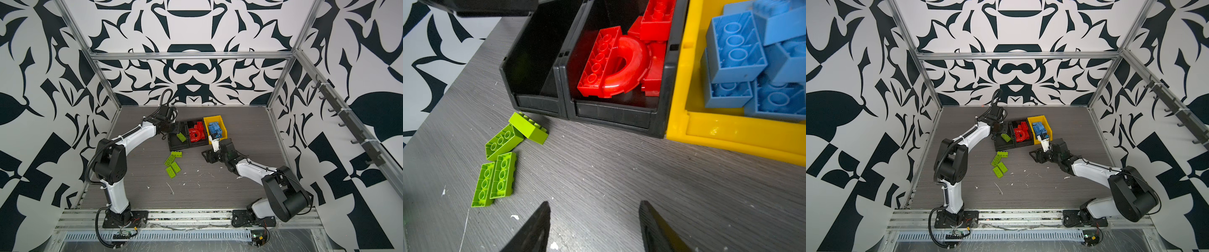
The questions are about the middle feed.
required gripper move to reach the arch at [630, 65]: right: 4 cm / up: 7 cm / forward: 12 cm
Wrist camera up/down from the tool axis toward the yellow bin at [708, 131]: up
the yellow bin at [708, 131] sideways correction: right: 10 cm
